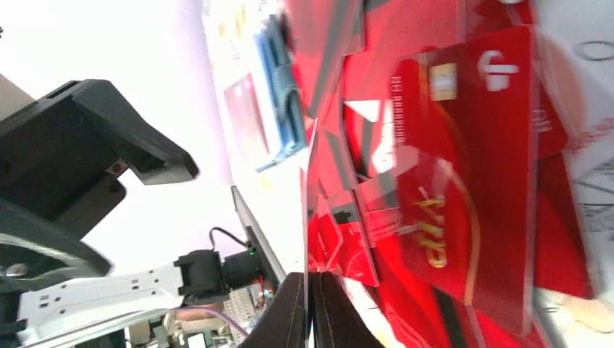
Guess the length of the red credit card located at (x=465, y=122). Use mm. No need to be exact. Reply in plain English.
around 86 millimetres
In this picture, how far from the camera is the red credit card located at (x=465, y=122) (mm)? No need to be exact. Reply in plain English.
I'd say 94 millimetres.
